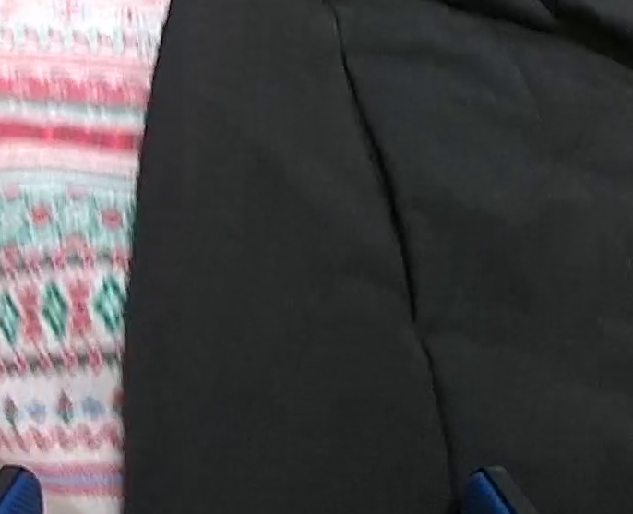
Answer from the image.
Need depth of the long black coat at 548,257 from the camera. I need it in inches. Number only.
7.8

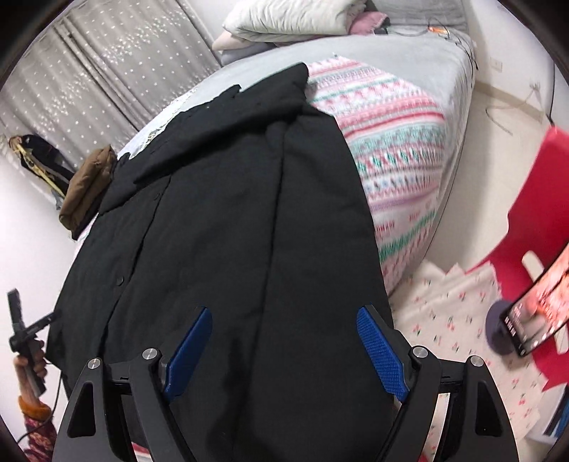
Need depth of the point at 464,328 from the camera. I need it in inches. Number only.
7.7

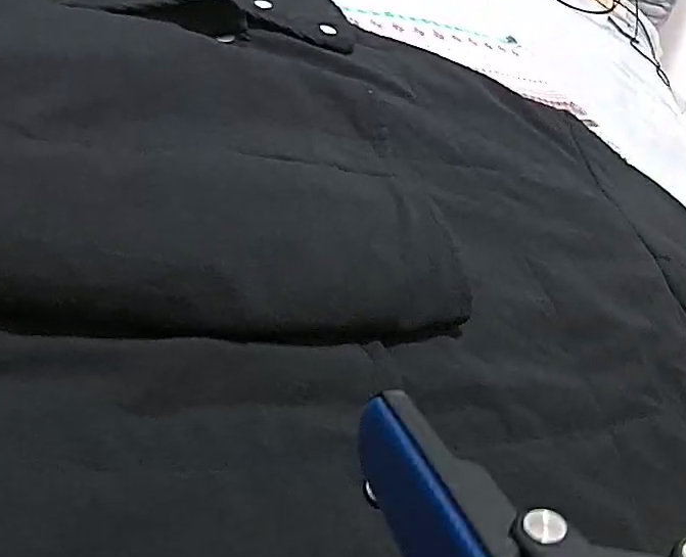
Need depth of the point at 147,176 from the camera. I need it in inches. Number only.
7.4

